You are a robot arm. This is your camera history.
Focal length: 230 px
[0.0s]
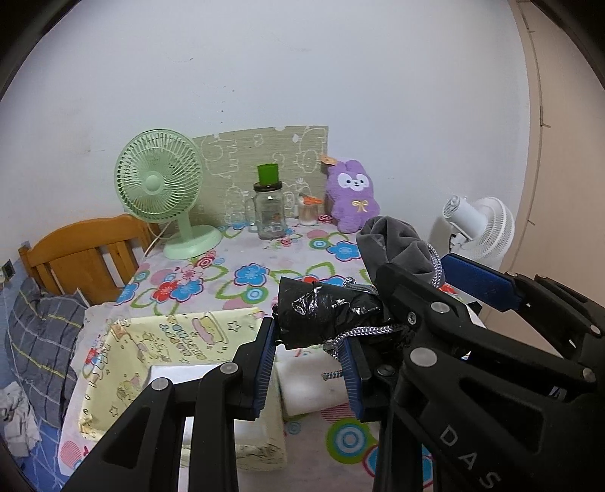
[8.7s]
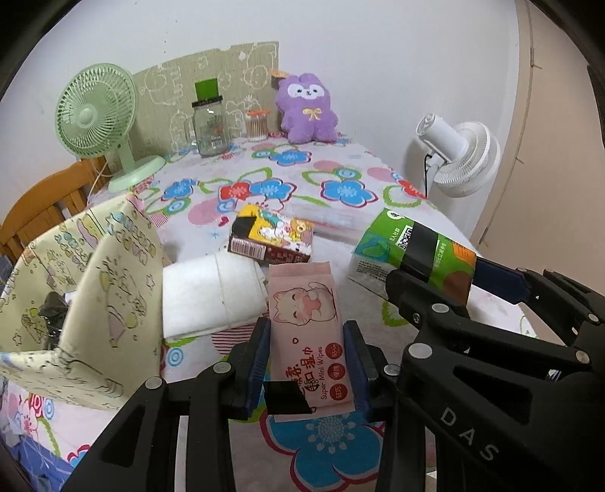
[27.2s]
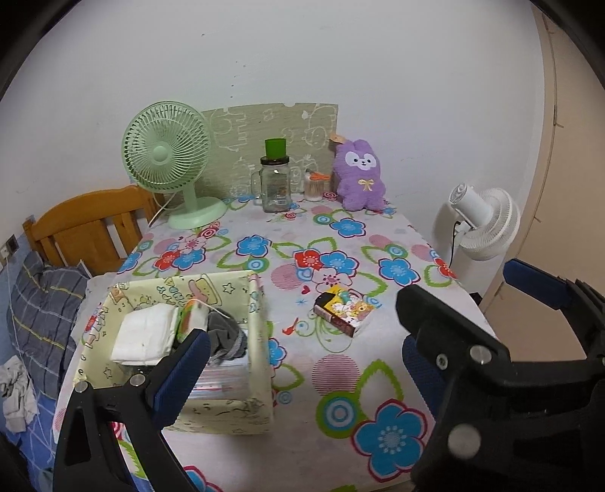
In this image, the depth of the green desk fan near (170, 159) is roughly 38.7 cm.
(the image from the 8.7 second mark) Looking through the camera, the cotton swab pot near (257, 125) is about 49.2 cm away.
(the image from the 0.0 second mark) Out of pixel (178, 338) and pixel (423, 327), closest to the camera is pixel (423, 327).
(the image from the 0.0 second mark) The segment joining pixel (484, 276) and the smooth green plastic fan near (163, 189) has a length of 51.4 cm.
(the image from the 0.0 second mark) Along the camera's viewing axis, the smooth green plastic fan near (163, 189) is 39.6 cm out.
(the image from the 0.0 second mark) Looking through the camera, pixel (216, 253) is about 54.7 cm away.
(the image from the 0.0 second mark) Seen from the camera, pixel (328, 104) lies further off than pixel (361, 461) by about 38.0 cm.
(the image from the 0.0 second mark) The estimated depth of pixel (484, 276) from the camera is 9.9 cm.
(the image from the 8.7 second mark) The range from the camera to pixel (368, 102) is 56.9 cm.
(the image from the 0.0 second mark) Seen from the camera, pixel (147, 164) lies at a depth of 35.6 cm.
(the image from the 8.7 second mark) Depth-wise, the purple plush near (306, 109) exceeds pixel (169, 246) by 20.1 cm.
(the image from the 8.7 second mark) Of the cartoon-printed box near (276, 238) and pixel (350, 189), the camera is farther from pixel (350, 189).
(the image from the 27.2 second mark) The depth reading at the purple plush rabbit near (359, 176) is 57.2 cm.
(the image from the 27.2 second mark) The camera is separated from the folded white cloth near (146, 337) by 19.5 cm.
